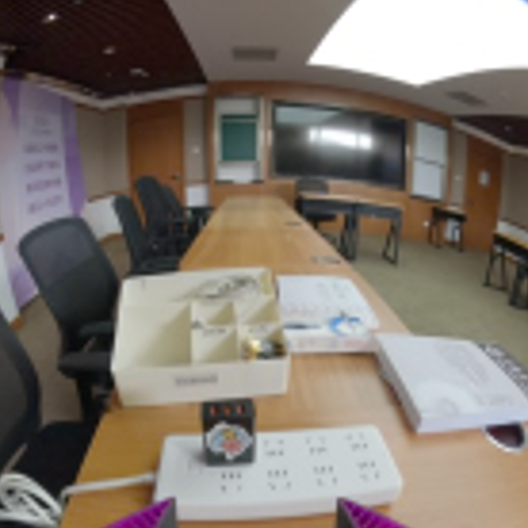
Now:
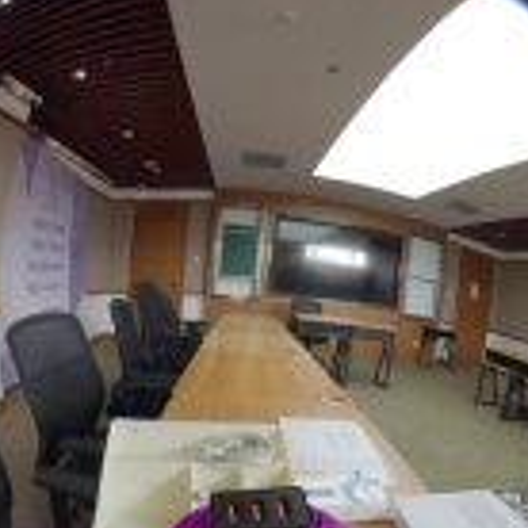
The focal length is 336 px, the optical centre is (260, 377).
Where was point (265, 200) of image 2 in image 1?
[261, 89]
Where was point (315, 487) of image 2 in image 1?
[302, 322]
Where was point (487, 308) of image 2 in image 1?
[498, 196]
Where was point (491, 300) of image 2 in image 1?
[501, 189]
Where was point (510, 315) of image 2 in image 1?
[521, 207]
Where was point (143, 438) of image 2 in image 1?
[150, 291]
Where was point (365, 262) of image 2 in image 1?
[370, 143]
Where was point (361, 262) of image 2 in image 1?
[367, 143]
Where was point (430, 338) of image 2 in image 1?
[439, 219]
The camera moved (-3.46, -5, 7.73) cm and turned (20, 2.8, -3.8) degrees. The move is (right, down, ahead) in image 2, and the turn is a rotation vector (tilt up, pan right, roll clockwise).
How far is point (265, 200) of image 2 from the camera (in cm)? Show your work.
Match in image 1: (261, 89)
Lens distortion: too large to triangulate
Depth ≈ 474.7 cm
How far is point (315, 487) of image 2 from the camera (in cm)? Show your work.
Match in image 1: (302, 322)
Lens distortion: too large to triangulate
Depth ≈ 44.0 cm
